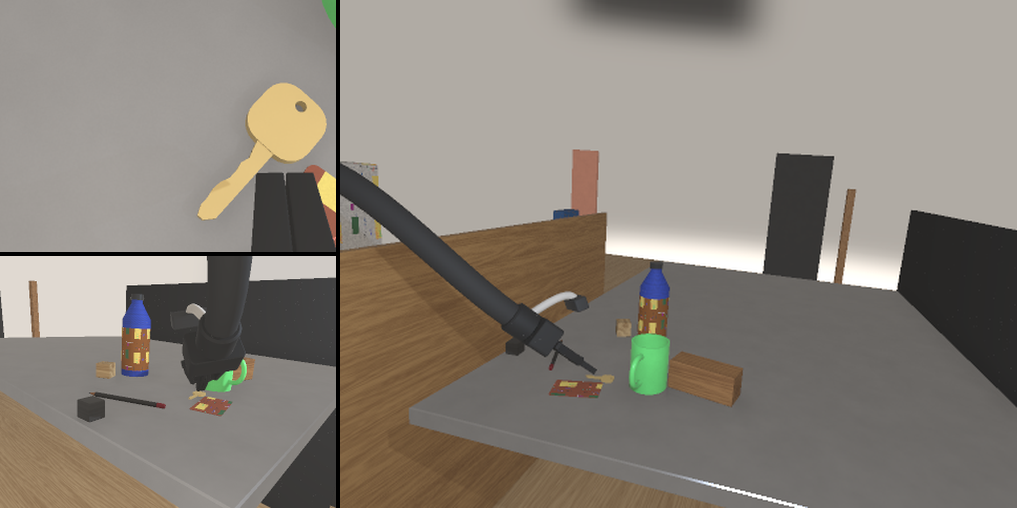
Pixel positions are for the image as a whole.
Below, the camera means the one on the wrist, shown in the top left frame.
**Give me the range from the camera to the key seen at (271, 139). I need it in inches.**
5.3 inches

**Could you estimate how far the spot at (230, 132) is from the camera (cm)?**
13.8 centimeters

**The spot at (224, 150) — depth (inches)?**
5.4 inches

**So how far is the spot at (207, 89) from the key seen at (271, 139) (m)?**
0.027 meters

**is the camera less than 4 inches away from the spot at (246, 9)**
no

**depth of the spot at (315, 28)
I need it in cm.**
15.2 centimeters

